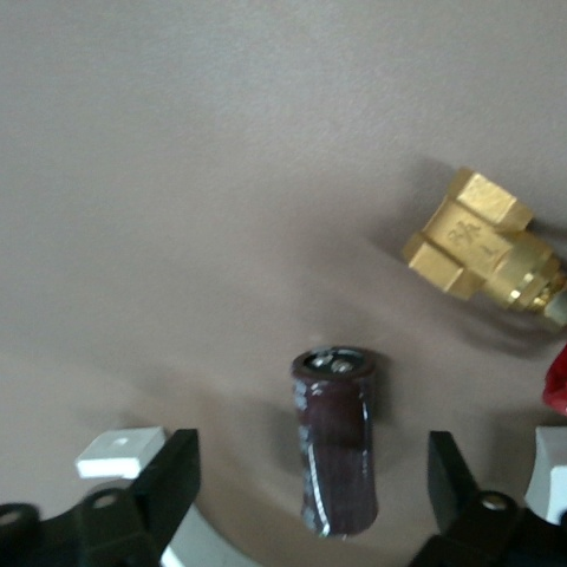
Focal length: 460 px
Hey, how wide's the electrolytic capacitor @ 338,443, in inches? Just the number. 1.0
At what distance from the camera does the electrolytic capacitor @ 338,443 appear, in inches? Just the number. 6.0
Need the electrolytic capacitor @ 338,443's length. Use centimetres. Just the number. 6.6
